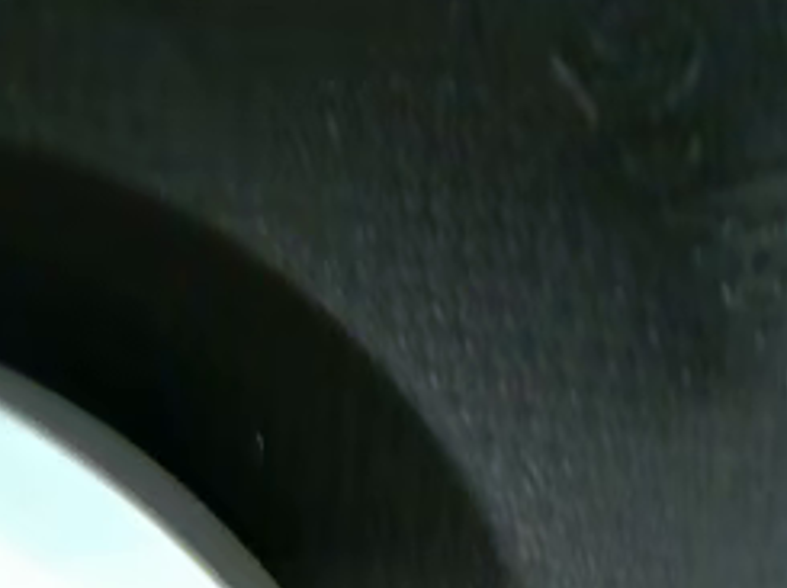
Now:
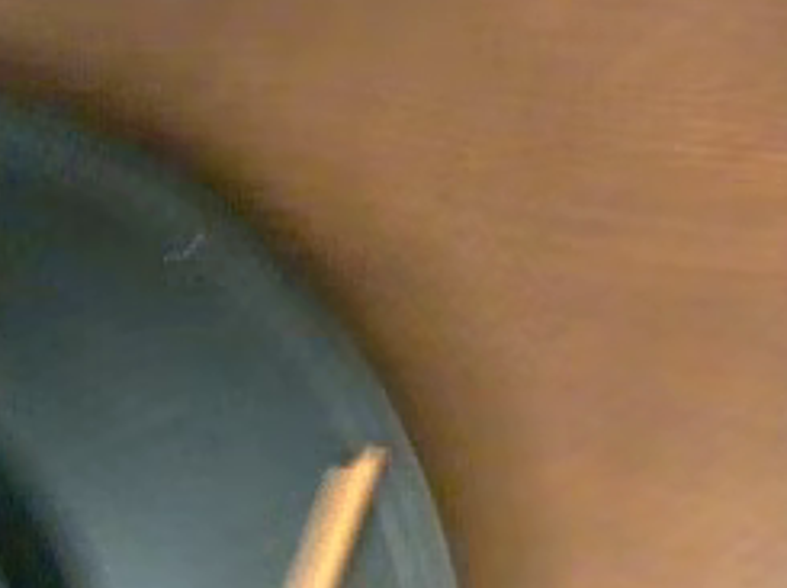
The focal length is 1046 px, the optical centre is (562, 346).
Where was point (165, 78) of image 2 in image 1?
out of view
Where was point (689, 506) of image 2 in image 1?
out of view
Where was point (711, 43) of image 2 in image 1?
out of view
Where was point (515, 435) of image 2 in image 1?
out of view
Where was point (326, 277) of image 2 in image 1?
out of view
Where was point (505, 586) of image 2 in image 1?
out of view
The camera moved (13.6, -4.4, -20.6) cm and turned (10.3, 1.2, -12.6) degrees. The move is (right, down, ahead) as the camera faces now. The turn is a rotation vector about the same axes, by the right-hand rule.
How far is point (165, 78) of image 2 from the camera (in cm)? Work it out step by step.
In image 1: out of view, so can't triangulate
Estimated depth ≈ 32.6 cm
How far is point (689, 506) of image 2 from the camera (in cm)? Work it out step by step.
In image 1: out of view, so can't triangulate
Estimated depth ≈ 30.7 cm
